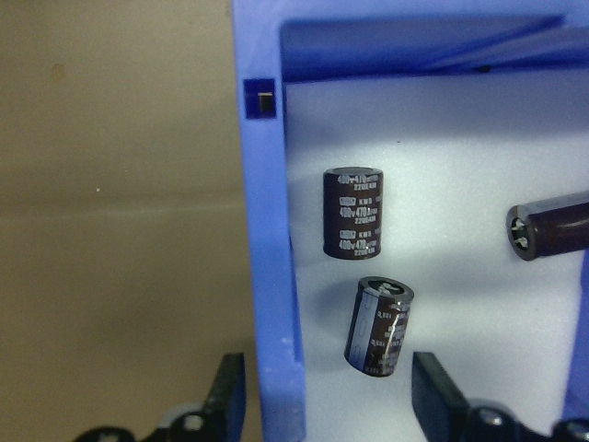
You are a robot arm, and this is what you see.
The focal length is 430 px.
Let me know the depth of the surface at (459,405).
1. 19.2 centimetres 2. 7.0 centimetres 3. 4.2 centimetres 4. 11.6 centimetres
4
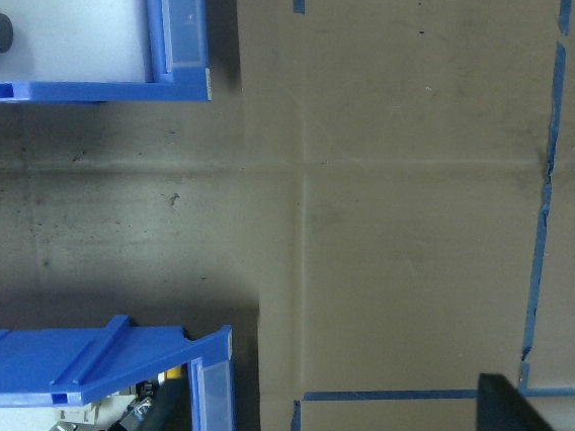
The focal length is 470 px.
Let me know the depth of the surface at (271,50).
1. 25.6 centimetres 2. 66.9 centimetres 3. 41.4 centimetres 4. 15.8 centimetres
3
